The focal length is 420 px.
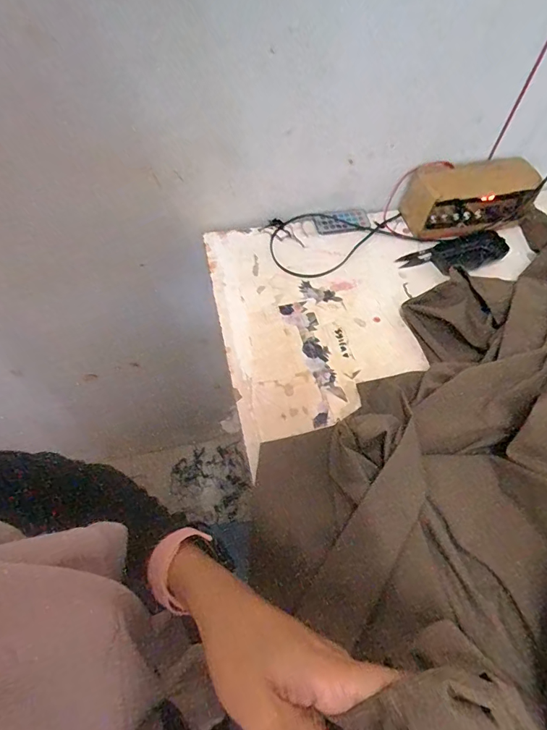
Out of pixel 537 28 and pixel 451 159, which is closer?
pixel 537 28

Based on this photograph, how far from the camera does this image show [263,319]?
547 mm

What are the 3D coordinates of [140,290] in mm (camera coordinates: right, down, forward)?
(-232, -130, 731)

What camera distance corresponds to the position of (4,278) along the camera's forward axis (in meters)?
0.650

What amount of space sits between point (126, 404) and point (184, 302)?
30.9 centimetres

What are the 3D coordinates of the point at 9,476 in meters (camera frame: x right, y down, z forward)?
(-0.200, 0.084, 0.317)

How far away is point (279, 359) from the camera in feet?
1.686

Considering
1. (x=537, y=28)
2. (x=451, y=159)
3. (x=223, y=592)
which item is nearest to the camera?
(x=223, y=592)

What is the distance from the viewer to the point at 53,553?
22.4 cm

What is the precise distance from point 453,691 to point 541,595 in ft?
0.626

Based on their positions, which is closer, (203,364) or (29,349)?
(29,349)

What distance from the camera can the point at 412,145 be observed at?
573mm

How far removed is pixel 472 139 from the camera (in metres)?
0.577

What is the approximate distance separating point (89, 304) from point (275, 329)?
385mm

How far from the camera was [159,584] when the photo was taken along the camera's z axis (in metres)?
0.287

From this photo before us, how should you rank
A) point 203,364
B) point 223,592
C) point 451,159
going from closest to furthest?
point 223,592
point 451,159
point 203,364

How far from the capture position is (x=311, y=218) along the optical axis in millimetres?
636

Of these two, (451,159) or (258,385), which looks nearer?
(258,385)

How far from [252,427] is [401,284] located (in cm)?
29.6

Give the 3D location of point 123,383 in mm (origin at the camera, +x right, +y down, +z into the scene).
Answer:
(-322, 39, 897)

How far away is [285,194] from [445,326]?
11.76 inches

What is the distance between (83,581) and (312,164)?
0.549m

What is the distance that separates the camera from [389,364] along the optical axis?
508 millimetres
